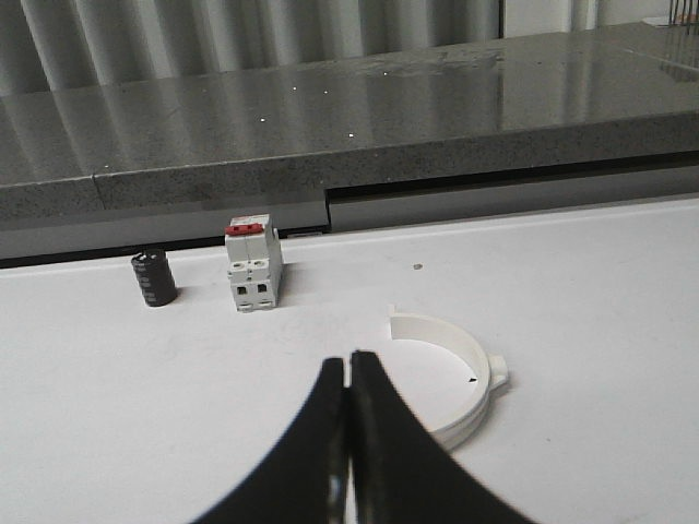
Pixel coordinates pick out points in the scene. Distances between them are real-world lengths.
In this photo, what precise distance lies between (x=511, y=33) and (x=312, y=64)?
0.411 metres

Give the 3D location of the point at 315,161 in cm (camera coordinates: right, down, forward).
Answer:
(-3.1, -9.0, 54.6)

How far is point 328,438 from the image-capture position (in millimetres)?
81

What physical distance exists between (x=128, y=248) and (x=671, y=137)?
1.894ft

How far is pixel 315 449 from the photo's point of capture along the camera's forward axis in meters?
0.078

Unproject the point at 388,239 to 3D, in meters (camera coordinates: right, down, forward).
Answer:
(0.045, -0.010, 0.567)

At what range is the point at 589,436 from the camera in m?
0.319

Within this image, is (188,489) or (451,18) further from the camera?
(451,18)

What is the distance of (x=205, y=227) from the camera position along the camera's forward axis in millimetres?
586

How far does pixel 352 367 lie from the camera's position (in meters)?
0.111

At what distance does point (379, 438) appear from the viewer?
0.267 feet

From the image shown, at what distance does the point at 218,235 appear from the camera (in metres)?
0.592

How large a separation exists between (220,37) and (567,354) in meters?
0.926

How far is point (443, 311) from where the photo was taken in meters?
0.445

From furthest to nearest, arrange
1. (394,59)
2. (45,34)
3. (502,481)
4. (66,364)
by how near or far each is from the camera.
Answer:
(45,34), (394,59), (66,364), (502,481)

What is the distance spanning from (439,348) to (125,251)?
0.376 m

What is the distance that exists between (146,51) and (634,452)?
43.34 inches

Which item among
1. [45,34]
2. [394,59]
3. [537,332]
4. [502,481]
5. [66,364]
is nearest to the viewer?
[502,481]

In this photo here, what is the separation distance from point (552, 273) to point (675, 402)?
161 millimetres

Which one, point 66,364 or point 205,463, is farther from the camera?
point 66,364

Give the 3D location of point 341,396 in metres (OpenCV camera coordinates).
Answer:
(-0.001, 0.026, 0.094)

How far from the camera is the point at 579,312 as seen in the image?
1.390 feet

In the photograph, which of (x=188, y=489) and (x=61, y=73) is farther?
(x=61, y=73)
